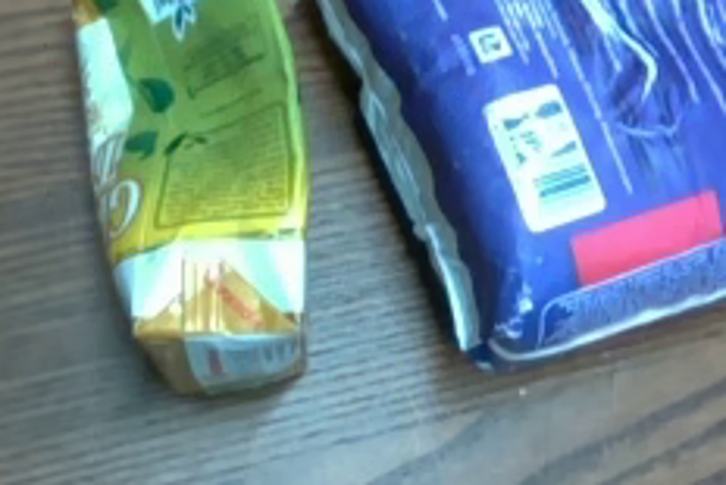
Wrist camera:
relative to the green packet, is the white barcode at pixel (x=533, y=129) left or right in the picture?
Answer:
right
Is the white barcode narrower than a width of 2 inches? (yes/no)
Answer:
yes
